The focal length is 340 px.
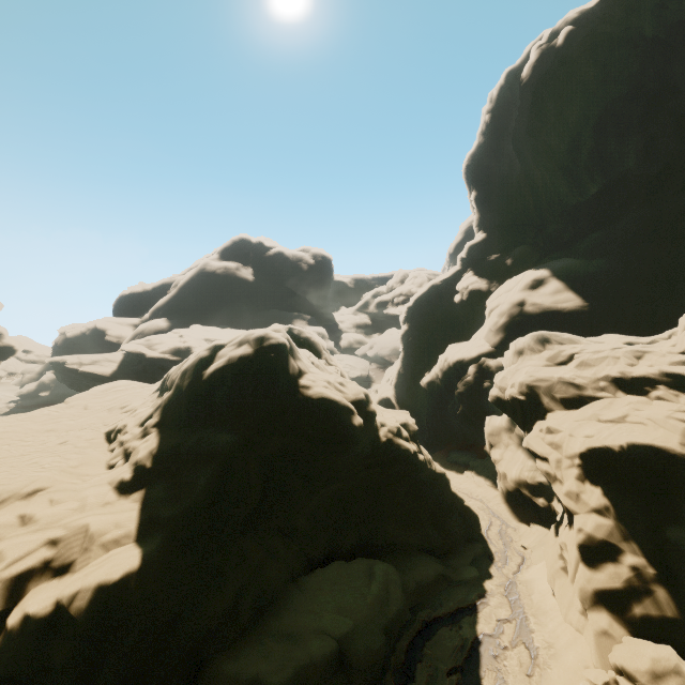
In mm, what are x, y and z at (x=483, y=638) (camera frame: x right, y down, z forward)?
(5021, 10558, 12219)

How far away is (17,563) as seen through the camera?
8336 mm

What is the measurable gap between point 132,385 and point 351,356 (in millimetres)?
51463

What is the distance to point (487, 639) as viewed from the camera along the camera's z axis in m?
12.2

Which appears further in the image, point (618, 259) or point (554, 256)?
point (554, 256)

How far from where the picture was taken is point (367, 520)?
16.0 meters

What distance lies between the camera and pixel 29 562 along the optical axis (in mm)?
8398

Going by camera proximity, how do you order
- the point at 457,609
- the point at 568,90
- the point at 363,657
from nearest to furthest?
the point at 363,657 < the point at 457,609 < the point at 568,90

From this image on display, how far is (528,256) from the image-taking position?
36344mm

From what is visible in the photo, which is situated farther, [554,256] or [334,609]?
[554,256]

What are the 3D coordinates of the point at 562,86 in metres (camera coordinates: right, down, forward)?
(20.55, -23.95, 32.00)

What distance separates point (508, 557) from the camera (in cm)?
1794

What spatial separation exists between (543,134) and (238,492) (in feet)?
138

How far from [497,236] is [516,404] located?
28.9 metres

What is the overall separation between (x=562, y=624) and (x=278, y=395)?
1253cm

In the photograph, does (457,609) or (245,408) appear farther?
(457,609)

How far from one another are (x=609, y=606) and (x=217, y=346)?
15.6 meters

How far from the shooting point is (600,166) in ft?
110

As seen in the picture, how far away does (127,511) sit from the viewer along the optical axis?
987 cm

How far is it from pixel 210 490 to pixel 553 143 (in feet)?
142

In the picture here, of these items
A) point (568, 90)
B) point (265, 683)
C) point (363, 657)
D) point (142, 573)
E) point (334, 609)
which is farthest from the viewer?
point (568, 90)

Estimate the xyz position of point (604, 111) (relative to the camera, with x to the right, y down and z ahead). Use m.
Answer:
(24.10, -21.24, 31.55)

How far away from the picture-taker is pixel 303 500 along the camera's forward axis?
1329 cm
